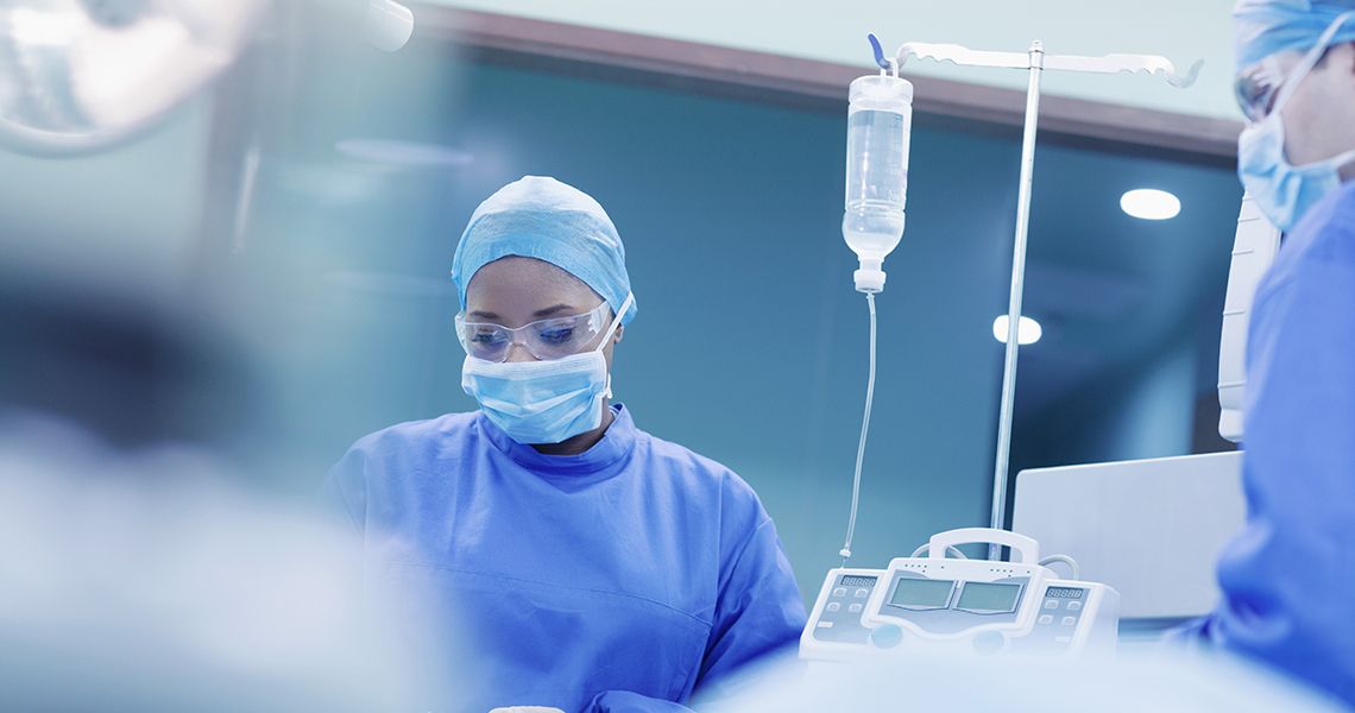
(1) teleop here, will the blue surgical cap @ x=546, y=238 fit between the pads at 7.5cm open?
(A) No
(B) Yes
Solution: (A)
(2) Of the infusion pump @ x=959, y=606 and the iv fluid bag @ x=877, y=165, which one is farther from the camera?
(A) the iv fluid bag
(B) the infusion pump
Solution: (A)
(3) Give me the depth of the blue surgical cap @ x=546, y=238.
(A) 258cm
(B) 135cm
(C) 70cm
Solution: (A)
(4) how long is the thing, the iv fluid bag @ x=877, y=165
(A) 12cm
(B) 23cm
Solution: (B)
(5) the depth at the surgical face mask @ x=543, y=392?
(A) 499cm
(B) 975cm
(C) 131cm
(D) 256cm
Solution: (D)
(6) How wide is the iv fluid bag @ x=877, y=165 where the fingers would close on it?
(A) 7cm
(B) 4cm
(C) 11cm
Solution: (A)
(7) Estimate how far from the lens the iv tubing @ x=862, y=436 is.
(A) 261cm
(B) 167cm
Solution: (A)
